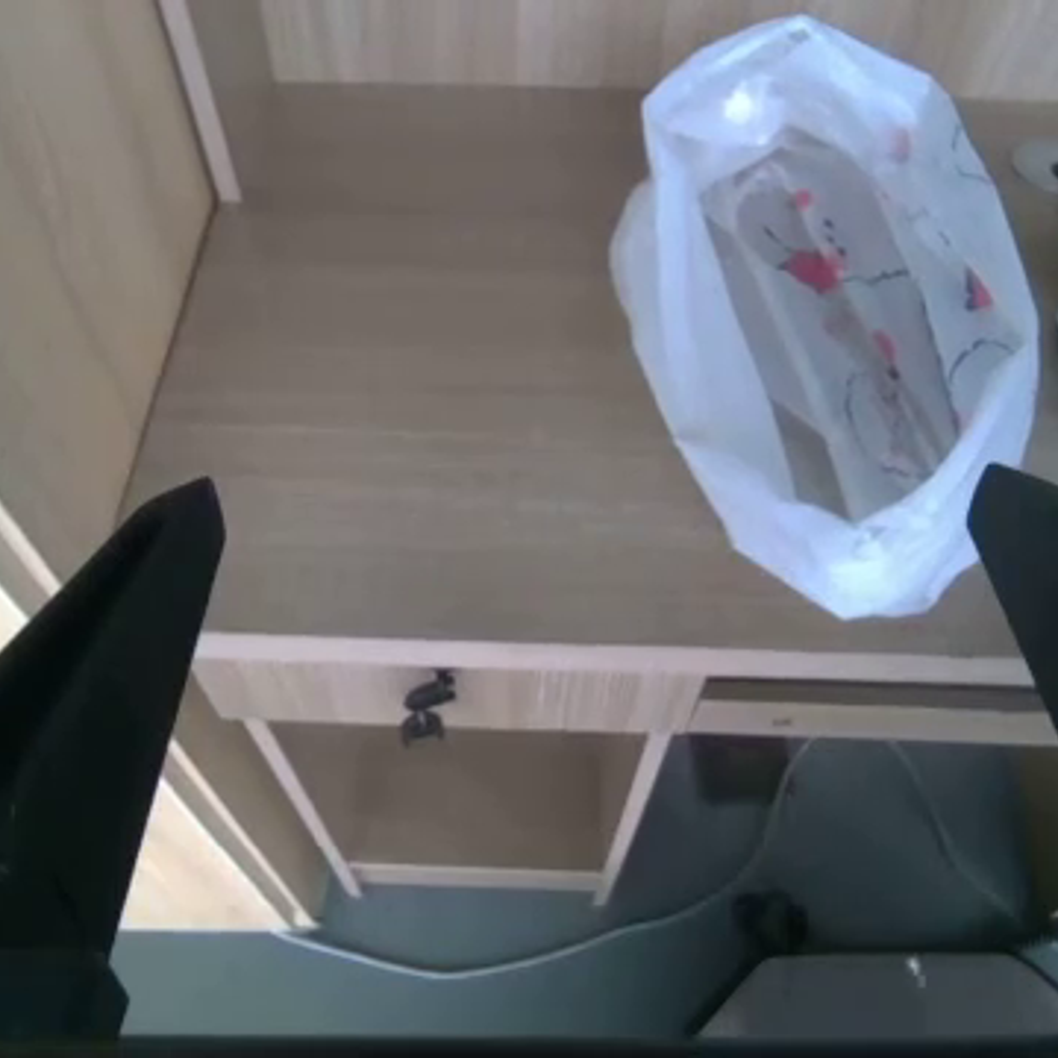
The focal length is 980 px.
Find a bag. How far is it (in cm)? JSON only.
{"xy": [818, 274], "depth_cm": 60.2}
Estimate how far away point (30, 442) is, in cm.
42.7
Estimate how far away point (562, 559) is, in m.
0.51
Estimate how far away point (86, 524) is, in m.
0.48
